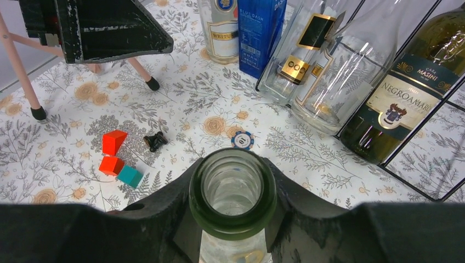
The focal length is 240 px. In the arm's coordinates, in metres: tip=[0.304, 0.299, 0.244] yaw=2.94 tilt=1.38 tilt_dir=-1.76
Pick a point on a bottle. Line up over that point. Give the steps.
Bottle: pixel (428, 67)
Where the gripper would land: (242, 223)
Error right in the picture ≈ 0.235 m
Error up in the picture ≈ 0.156 m
Picture right, in the arm's axes = (cos(yaw), sin(yaw)) = (cos(2.94), sin(2.94)) = (-0.980, 0.200)
Picture up, in the arm's axes = (-sin(yaw), cos(yaw)) = (-0.200, -0.980)
Move = error right × picture right + error up × picture up = 0.235 × (-0.980, 0.200) + 0.156 × (-0.200, -0.980) = (-0.261, -0.106) m
New position = tip + move = (0.304, 0.299) + (-0.261, -0.106) = (0.043, 0.193) m
Length of the move = √((-0.261)² + (-0.106)²) = 0.282 m
Lined up to begin with (within 0.02 m)? 0.282 ≥ 0.02, so no
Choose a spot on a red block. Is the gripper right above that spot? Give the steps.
Red block: pixel (115, 137)
Where the gripper would land: (242, 223)
Error right in the picture ≈ -0.216 m
Error up in the picture ≈ 0.137 m
Picture right, in the arm's axes = (cos(yaw), sin(yaw)) = (cos(2.94), sin(2.94)) = (-0.980, 0.200)
Picture up, in the arm's axes = (-sin(yaw), cos(yaw)) = (-0.200, -0.980)
Move = error right × picture right + error up × picture up = -0.216 × (-0.980, 0.200) + 0.137 × (-0.200, -0.980) = (0.184, -0.177) m
New position = tip + move = (0.304, 0.299) + (0.184, -0.177) = (0.488, 0.122) m
Length of the move = √(0.184² + (-0.177)²) = 0.255 m
Lined up (within 0.02 m)? 0.255 ≥ 0.02, so no
